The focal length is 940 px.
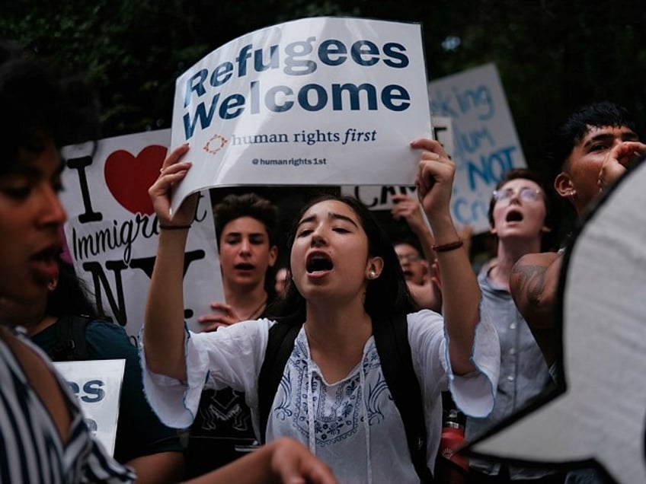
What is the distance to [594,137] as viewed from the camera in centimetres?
327

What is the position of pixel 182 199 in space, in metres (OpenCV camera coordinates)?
(-0.43, -0.13, 2.84)

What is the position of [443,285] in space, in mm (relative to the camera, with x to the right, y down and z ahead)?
(346, 125, 2682)

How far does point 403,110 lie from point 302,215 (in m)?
0.60

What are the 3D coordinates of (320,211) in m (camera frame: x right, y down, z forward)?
(-0.01, -0.10, 3.17)

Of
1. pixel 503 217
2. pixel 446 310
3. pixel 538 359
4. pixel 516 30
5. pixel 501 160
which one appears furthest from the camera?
pixel 516 30

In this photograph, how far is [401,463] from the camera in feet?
9.19

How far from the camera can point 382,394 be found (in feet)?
9.30

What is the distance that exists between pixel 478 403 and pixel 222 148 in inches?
42.7

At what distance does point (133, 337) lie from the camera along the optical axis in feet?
12.8

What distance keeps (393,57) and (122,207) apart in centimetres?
152

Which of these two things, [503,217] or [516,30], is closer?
[503,217]

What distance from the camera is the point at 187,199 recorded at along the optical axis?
2.88m

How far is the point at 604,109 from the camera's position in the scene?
334cm

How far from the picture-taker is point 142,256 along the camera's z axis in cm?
392

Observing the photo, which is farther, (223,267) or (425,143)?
(223,267)

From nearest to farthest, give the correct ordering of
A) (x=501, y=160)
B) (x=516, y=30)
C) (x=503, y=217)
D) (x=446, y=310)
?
1. (x=446, y=310)
2. (x=503, y=217)
3. (x=501, y=160)
4. (x=516, y=30)

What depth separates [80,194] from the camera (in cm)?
401

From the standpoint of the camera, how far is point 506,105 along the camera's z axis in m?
6.49

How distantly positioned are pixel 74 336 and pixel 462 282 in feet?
4.14

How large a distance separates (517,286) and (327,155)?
0.78 metres

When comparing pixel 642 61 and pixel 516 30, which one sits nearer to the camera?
pixel 642 61

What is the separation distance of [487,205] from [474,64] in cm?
377
